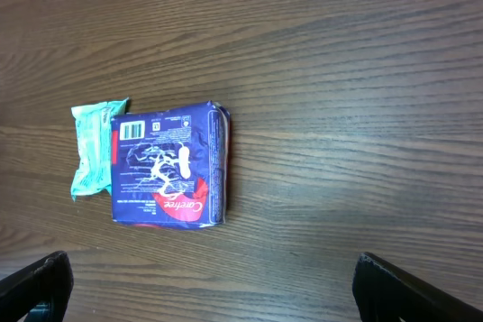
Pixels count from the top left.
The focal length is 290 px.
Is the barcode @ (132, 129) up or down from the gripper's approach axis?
down

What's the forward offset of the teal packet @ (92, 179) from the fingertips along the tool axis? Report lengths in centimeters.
approx. 24.8 cm

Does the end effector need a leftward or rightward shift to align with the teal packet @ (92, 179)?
left

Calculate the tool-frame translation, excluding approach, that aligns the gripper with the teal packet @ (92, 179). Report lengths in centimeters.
left: 14.9 cm / down: 10.1 cm

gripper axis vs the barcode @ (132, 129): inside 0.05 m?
no

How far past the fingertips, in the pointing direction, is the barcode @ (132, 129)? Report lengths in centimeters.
approx. 22.5 cm

